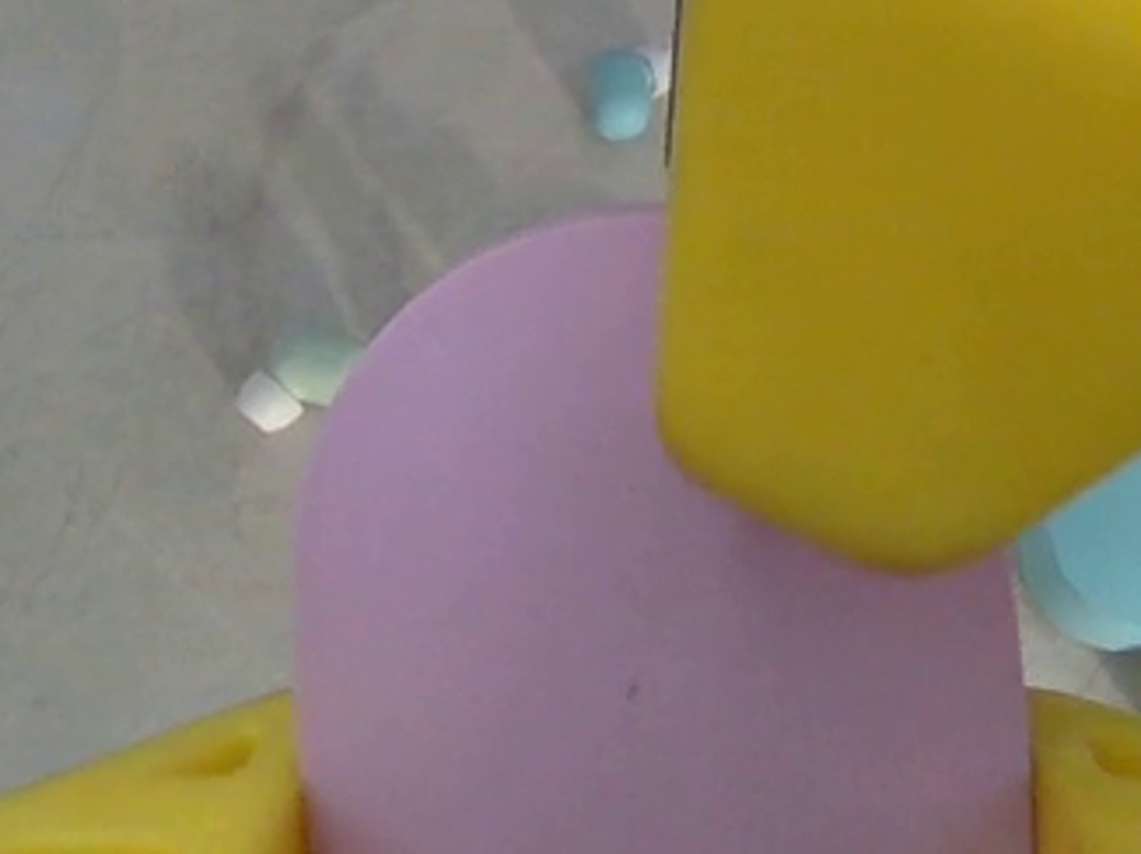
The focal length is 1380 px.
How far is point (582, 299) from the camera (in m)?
0.074
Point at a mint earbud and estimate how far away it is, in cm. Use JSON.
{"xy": [306, 369], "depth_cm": 27.4}
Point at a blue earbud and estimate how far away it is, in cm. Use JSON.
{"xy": [621, 92], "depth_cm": 31.1}
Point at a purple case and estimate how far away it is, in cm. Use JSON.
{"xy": [652, 705], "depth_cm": 6.8}
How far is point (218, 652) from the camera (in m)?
0.254
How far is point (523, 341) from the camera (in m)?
0.072
